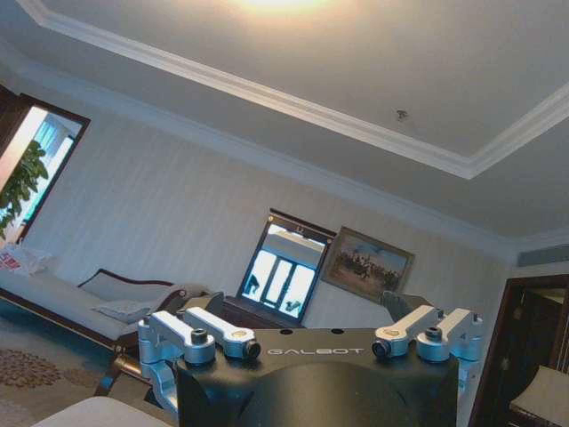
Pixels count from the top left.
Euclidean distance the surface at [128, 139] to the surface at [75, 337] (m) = 2.13
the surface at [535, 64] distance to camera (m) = 1.80
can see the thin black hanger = No.
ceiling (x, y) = [356, 160]
